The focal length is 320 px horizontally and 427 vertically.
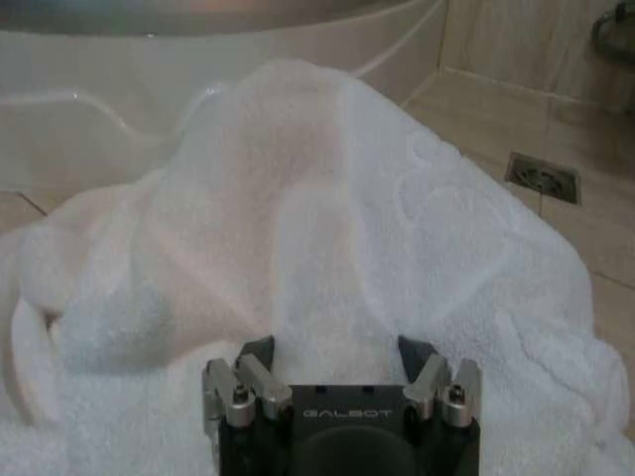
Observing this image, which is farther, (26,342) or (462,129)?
(462,129)

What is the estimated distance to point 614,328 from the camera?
1.044 feet

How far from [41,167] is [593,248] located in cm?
67.2

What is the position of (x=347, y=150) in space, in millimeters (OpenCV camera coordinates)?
(22, -54, 253)

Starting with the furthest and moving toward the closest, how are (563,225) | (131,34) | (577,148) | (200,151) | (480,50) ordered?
(480,50), (577,148), (563,225), (131,34), (200,151)

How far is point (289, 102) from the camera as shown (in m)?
0.261

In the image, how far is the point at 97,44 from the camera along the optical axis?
349mm

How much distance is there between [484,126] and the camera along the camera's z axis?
0.603 m

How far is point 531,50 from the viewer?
72.7cm

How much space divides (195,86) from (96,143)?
0.416 feet

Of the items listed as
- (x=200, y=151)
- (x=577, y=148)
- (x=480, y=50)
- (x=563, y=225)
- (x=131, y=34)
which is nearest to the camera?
(x=200, y=151)

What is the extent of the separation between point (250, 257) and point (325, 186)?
0.230 ft

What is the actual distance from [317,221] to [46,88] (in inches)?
13.74

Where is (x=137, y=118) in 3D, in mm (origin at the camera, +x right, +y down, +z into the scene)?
(-211, -108, 375)

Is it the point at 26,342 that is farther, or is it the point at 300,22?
the point at 300,22

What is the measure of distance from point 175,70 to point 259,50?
0.100 meters

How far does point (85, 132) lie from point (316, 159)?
0.300 meters

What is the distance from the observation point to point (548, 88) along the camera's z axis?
73.2 cm

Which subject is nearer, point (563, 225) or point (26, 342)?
point (26, 342)

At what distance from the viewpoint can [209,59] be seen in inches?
14.83

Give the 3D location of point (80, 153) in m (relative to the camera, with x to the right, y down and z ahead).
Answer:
(-0.282, -0.079, 0.383)

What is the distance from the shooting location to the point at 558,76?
720 millimetres

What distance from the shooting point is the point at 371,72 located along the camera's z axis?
1.700 ft
